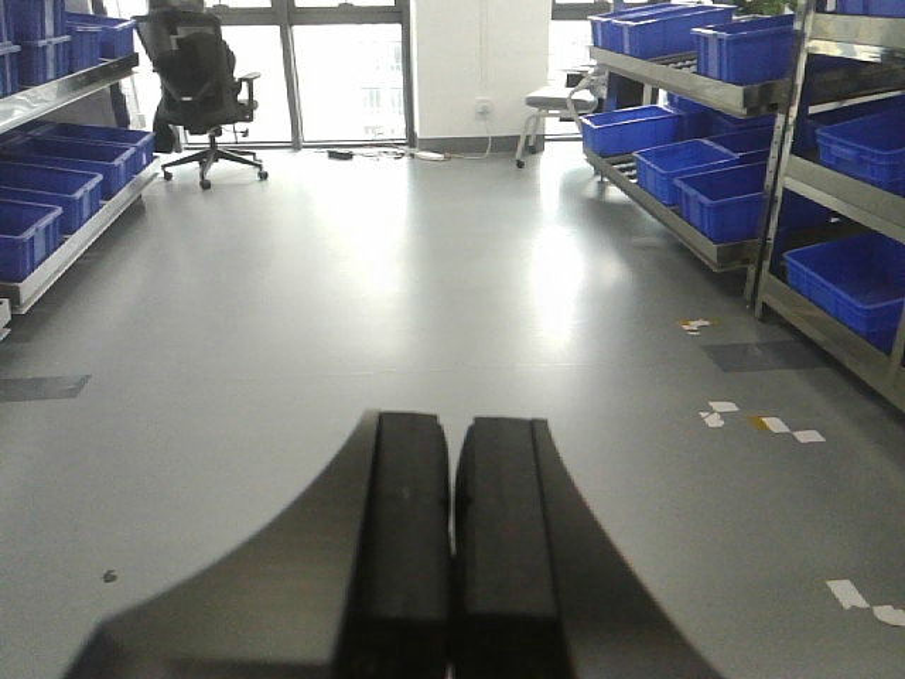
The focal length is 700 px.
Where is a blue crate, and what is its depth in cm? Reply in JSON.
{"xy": [655, 169], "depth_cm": 296.1}
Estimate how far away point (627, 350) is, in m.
2.230
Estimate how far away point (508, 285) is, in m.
2.735
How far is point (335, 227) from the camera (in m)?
3.429
